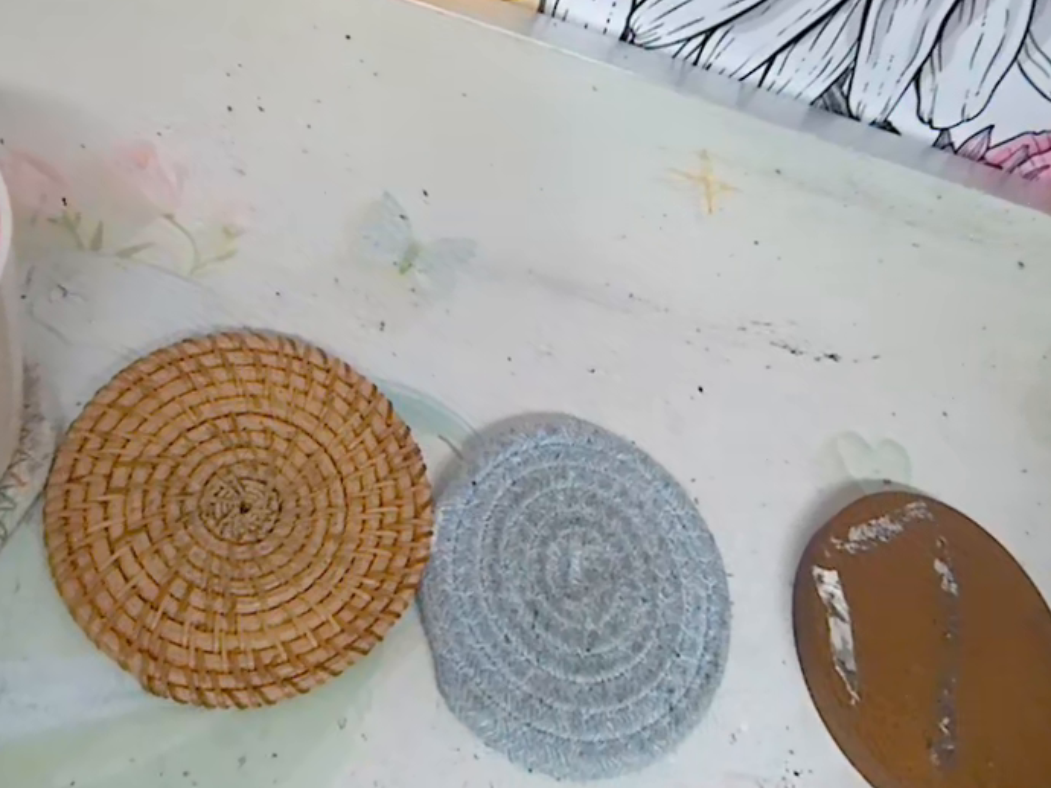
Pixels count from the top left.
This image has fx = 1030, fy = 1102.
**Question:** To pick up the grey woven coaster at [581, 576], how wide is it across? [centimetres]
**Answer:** 10.0 centimetres or so.

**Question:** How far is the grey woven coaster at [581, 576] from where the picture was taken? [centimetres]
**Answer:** Roughly 32.5 centimetres.

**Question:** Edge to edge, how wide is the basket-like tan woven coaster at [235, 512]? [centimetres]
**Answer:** Around 10.6 centimetres, I'd say.

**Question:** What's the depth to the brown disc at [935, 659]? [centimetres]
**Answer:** Looks like 35.1 centimetres.

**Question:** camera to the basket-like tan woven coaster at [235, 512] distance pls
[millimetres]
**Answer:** 297 millimetres from the camera.

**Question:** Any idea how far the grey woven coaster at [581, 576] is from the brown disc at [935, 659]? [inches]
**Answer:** The distance is about 5.1 inches.

